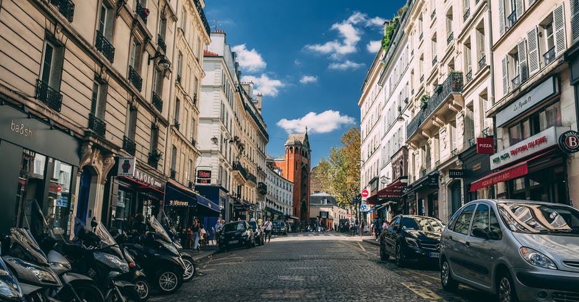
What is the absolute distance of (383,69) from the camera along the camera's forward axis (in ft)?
156

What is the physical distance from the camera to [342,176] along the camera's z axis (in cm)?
6061

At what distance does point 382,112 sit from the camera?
4847 centimetres

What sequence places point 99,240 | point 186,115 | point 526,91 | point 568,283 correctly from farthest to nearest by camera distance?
point 186,115, point 526,91, point 99,240, point 568,283

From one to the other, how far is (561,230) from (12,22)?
12.0 metres

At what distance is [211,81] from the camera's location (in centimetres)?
4298

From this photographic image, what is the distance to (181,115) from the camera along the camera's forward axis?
98.3 ft

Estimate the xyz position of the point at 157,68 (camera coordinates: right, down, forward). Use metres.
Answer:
(-6.48, -4.07, 24.25)

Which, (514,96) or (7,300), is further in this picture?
(514,96)

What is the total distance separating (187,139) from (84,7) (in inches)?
636

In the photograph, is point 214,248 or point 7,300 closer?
point 7,300

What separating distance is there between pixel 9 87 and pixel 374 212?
48.2 metres

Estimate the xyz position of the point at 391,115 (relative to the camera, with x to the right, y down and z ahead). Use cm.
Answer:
(911, -314, 4377)

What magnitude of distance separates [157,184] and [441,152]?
630 inches

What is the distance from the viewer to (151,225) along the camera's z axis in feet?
32.2

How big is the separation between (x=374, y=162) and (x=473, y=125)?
95.5ft

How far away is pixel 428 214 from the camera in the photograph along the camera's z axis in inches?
1225

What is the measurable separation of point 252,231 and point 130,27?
42.7 ft

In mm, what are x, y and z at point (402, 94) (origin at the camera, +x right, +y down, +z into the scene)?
(9058, -4577, 39386)

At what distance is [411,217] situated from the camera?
600 inches

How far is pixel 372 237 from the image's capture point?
43.6 meters

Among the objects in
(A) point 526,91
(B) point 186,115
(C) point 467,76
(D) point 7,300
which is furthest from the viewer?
(B) point 186,115

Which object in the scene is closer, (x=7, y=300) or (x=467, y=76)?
(x=7, y=300)
